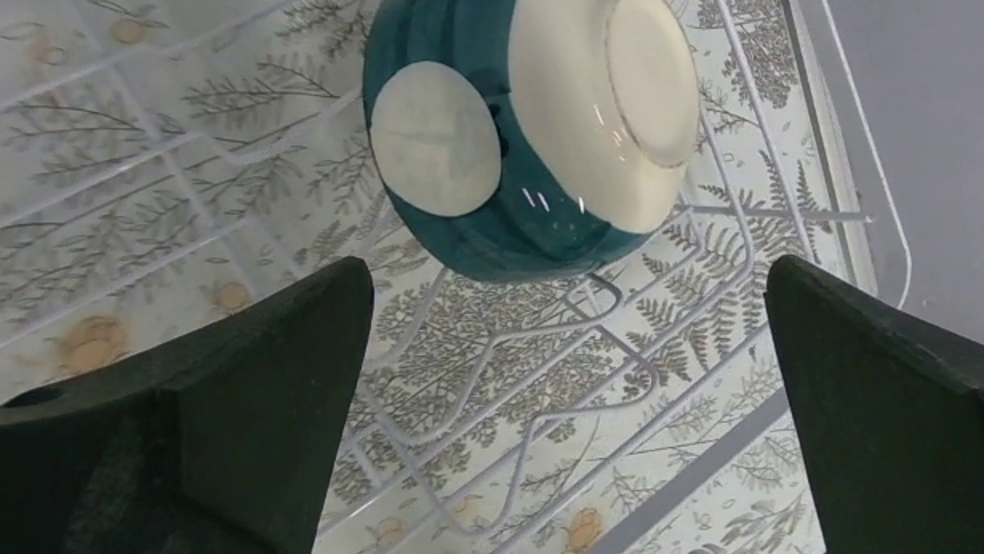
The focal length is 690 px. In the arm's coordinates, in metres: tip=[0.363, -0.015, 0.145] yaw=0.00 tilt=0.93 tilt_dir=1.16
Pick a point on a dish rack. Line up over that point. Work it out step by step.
Dish rack: pixel (138, 164)
Where the gripper would land: (489, 246)
Error right in the image ≈ -0.090 m
Error up in the image ≈ 0.023 m
Image right, in the arm's axes = (cos(yaw), sin(yaw)) = (cos(0.00), sin(0.00)) = (1.000, 0.000)
Image up, in the arm's axes = (-sin(yaw), cos(yaw)) = (0.000, 1.000)
Move = error right × image right + error up × image up = -0.090 × (1.000, 0.000) + 0.023 × (0.000, 1.000) = (-0.090, 0.023) m
Goal = tip + move = (0.363, -0.015) + (-0.090, 0.023) = (0.273, 0.008) m
Distance to move = √((-0.090)² + 0.023²) = 0.093 m
Lined up before moving (within 0.02 m)? 0.093 ≥ 0.02, so no
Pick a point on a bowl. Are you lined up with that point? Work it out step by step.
Bowl: pixel (528, 74)
Where the gripper would land: (489, 246)
Error right in the image ≈ 0.004 m
Error up in the image ≈ 0.046 m
Image right, in the arm's axes = (cos(yaw), sin(yaw)) = (cos(0.00), sin(0.00)) = (1.000, 0.000)
Image up, in the arm's axes = (-sin(yaw), cos(yaw)) = (0.000, 1.000)
Move = error right × image right + error up × image up = 0.004 × (1.000, 0.000) + 0.046 × (0.000, 1.000) = (0.004, 0.046) m
Goal = tip + move = (0.363, -0.015) + (0.004, 0.046) = (0.367, 0.031) m
Distance to move = √(0.004² + 0.046²) = 0.046 m
Lined up (within 0.02 m)? 0.046 ≥ 0.02, so no
